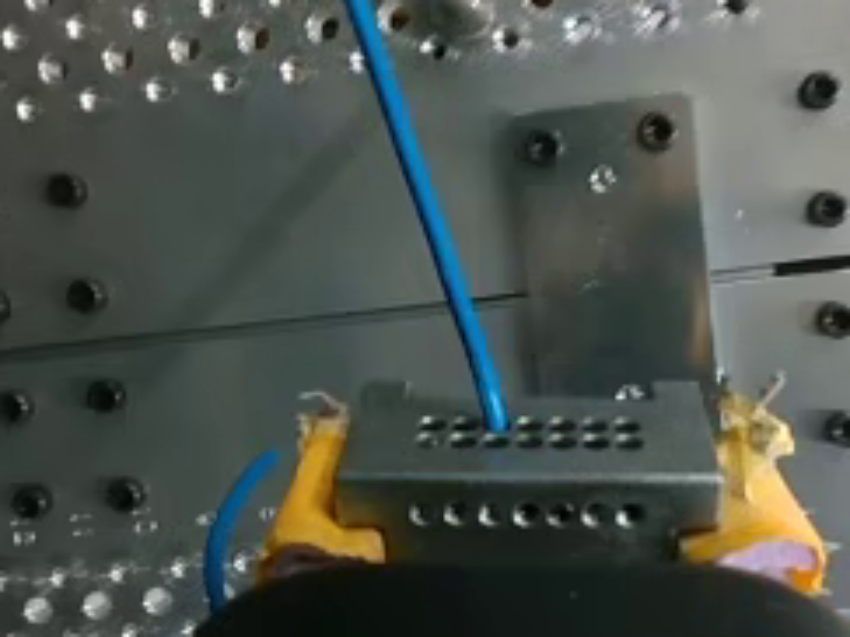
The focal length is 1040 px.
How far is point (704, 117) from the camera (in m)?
0.282
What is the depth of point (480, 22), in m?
0.281
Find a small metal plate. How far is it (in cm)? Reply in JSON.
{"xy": [610, 239], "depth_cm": 28.6}
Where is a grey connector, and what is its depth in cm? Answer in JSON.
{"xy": [526, 463], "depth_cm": 11.9}
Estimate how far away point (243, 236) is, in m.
0.302
